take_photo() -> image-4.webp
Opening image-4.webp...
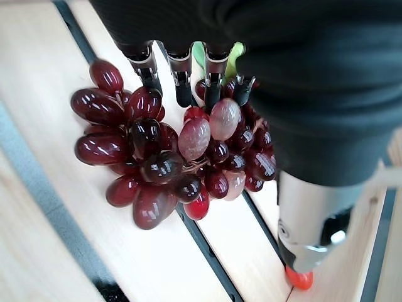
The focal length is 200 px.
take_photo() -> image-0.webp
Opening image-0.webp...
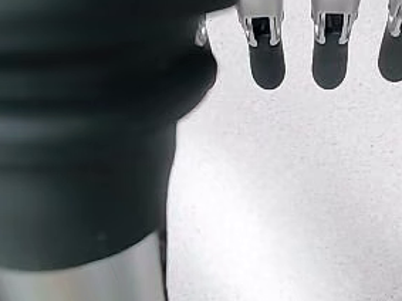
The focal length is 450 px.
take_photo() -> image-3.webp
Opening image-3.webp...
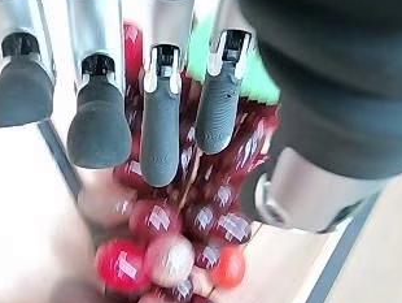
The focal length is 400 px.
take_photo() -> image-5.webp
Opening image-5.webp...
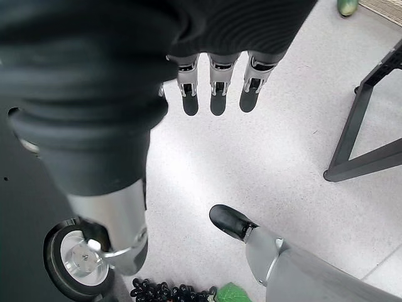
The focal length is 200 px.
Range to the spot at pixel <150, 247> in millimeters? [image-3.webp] 221 mm
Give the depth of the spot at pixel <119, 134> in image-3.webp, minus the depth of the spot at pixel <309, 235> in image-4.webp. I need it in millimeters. 50 mm
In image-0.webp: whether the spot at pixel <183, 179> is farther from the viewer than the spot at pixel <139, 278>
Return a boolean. true
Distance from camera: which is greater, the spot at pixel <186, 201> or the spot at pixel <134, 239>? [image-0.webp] the spot at pixel <186, 201>
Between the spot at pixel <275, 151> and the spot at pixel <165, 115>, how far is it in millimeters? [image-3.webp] 81 mm
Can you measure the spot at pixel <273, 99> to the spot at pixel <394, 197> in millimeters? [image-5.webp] 422 mm
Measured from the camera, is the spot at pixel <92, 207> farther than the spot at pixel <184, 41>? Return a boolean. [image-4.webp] true
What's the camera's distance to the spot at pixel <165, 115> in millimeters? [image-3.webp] 156 mm
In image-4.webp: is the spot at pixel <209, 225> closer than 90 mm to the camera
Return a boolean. false
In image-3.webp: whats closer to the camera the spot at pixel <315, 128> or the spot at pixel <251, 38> the spot at pixel <315, 128>
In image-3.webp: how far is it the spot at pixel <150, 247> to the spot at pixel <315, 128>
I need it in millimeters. 170 mm
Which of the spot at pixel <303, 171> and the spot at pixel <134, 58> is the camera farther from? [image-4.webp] the spot at pixel <134, 58>
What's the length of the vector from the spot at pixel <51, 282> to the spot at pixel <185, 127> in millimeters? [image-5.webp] 532 mm
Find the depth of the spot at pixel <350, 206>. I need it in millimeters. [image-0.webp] 625 mm
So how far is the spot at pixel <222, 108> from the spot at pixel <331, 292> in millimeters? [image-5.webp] 207 mm
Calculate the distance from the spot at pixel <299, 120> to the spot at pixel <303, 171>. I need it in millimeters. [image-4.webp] 18 mm
